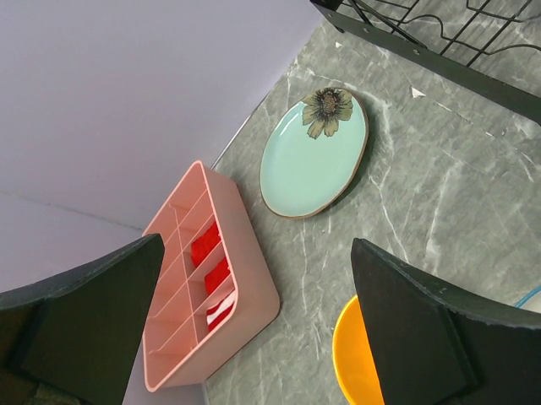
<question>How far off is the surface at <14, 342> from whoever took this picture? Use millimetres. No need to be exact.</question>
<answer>Depth: 65 millimetres.</answer>
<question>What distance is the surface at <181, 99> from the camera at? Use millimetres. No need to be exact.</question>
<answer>Close to 607 millimetres.</answer>
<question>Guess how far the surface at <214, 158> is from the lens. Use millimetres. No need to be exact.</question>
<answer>Somewhere near 713 millimetres.</answer>
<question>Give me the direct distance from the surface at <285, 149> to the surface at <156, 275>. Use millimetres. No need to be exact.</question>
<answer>approx 407 millimetres</answer>
